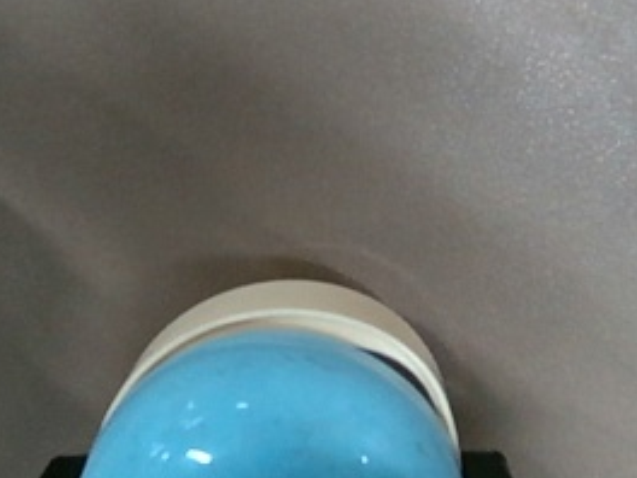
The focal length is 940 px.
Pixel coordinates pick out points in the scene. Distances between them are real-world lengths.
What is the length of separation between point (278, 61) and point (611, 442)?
0.09 m

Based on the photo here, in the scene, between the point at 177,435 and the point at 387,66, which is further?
the point at 387,66

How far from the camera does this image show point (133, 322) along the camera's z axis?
0.17 m

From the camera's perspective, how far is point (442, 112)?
0.511 feet

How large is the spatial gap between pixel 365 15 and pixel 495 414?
0.239ft

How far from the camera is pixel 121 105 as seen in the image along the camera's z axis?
157 millimetres

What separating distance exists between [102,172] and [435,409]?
0.07m

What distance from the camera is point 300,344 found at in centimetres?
13.5

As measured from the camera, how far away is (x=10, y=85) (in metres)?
0.16

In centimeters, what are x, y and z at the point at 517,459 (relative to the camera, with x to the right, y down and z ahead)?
(3.5, 3.9, 16.8)

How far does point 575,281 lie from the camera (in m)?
0.16

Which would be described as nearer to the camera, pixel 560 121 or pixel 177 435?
pixel 177 435

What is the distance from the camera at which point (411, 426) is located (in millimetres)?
132

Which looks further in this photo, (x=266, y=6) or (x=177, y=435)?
(x=266, y=6)

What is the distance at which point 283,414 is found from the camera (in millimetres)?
126

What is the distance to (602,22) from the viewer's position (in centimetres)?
15.2

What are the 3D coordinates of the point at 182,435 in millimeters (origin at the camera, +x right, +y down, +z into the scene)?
(-18, 26, 127)

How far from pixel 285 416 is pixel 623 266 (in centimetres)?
6.9

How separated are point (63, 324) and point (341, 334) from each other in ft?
0.17

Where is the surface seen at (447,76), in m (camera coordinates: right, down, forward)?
(0.022, -0.027, 0.154)

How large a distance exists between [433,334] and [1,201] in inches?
3.06
